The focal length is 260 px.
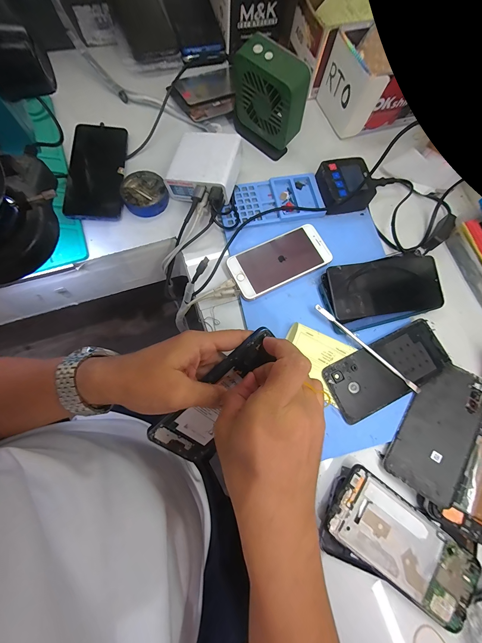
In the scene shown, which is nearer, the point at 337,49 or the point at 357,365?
the point at 357,365

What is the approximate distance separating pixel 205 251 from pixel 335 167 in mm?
224

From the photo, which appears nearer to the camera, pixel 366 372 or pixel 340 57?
pixel 366 372

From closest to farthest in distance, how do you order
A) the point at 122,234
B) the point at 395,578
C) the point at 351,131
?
the point at 395,578 < the point at 122,234 < the point at 351,131

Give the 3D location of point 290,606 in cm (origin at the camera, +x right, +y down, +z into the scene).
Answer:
(3.3, 19.0, 17.3)

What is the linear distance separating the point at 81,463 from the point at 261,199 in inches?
15.69

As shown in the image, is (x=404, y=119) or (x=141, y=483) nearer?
(x=141, y=483)

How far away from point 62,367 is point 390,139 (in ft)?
1.941

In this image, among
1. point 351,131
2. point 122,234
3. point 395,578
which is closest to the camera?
point 395,578

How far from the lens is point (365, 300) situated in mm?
337

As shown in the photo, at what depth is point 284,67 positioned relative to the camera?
31.6 centimetres

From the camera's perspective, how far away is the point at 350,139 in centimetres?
44.3

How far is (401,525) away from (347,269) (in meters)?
0.294

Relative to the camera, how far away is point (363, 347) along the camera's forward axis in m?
0.328

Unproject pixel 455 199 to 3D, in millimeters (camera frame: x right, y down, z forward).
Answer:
(357, -203, 430)

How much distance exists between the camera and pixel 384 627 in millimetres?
270

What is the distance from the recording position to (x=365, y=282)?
34.2 centimetres

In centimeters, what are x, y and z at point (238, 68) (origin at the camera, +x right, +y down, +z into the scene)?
(-0.3, -33.4, 34.1)

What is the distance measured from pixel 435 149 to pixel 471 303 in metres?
0.241

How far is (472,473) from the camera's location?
0.950 feet

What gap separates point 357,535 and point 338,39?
0.645 meters

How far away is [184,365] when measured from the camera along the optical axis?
0.229 m

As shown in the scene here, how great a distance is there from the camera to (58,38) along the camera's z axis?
0.427 metres
